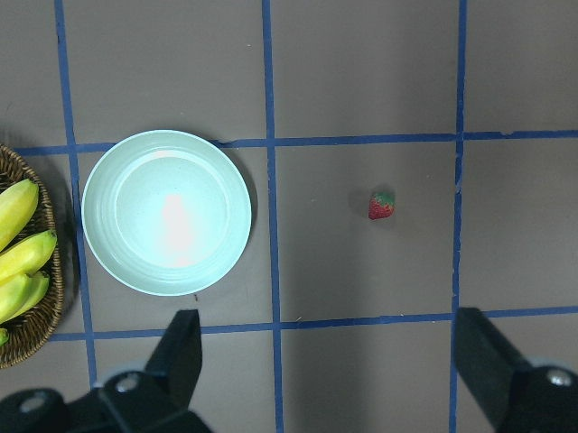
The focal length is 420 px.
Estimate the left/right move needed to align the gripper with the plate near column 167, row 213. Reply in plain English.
The lateral move that lines the hand up with the plate is 17.6 cm to the left.
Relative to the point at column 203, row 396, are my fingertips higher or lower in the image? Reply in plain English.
In the image, the fingertips appear higher than the point at column 203, row 396.
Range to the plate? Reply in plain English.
The plate appears at a camera distance of 51.4 cm.
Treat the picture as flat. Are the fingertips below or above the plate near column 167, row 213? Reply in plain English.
The fingertips appear below the plate near column 167, row 213 in the picture.
